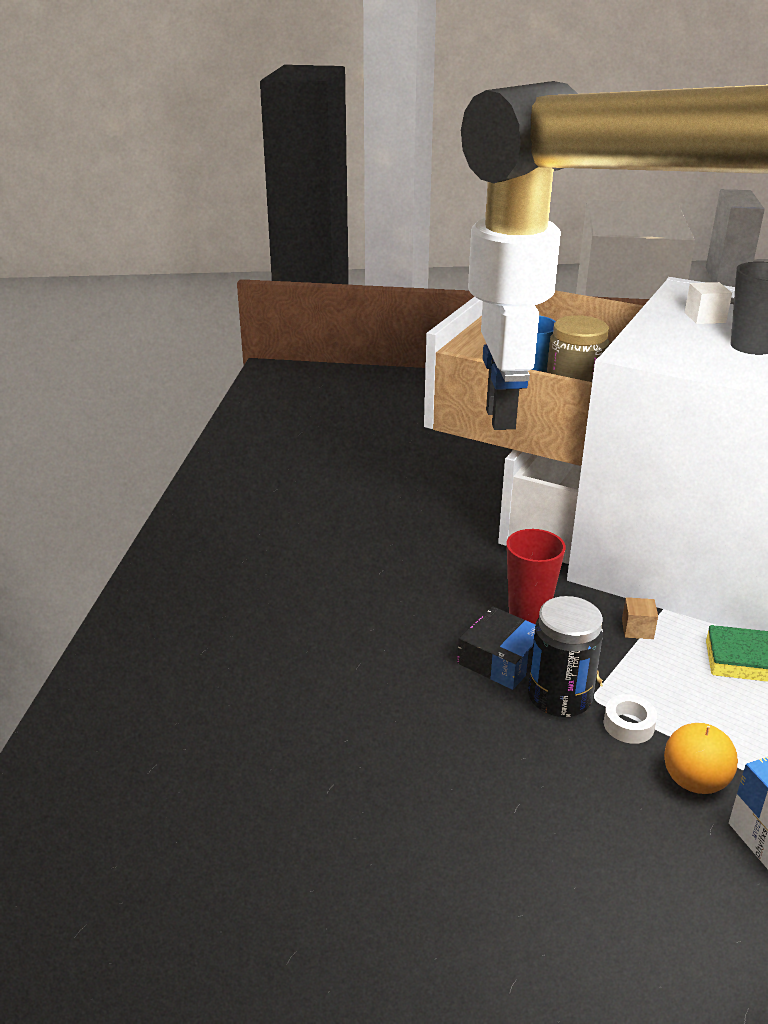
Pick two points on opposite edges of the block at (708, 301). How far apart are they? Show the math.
Actual span ≈ 4.7 cm
Edges: (708, 283), (708, 323)
Apparent span = 323 − 283 = 40 px
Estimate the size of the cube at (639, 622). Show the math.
Actual span ≈ 4.5 cm
Edges: (638, 637), (641, 598)
Apparent span = √((641 − 638)² + (637 − 598)²) = 39 px
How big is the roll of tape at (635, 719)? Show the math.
Actual span ≈ 5.0 cm
Edges: (605, 714), (655, 723)
Apparent span = √((655 − 605)² + (723 − 714)²) = 51 px
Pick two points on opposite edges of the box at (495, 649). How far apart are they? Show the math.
Actual span ≈ 7.8 cm
Edges: (484, 675), (512, 615)
Apparent span = √((512 − 484)² + (675 − 615)²) = 66 px
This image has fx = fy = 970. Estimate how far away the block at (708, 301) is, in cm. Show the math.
Distance = focal length × actual span / apparent span = 970 × 4.7 / 40 = 114.0 cm
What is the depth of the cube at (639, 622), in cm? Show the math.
Distance = focal length × actual span / apparent span = 970 × 4.5 / 39 = 111.9 cm
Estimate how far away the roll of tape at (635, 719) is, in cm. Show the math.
Distance = focal length × actual span / apparent span = 970 × 5.0 / 51 = 95.1 cm
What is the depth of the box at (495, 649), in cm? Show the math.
Distance = focal length × actual span / apparent span = 970 × 7.8 / 66 = 114.6 cm
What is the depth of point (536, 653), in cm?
99.6
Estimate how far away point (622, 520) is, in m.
1.141
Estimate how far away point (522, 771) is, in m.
0.955
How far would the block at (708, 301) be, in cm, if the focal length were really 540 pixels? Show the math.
Distance = focal length × actual span / apparent span = 540 × 4.7 / 40 = 63.5 cm
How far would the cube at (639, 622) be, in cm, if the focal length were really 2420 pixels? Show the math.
Distance = focal length × actual span / apparent span = 2420 × 4.5 / 39 = 279.2 cm
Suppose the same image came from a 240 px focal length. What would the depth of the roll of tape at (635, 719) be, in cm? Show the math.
Distance = focal length × actual span / apparent span = 240 × 5.0 / 51 = 23.5 cm
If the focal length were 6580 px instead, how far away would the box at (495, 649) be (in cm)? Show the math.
Distance = focal length × actual span / apparent span = 6580 × 7.8 / 66 = 777.6 cm
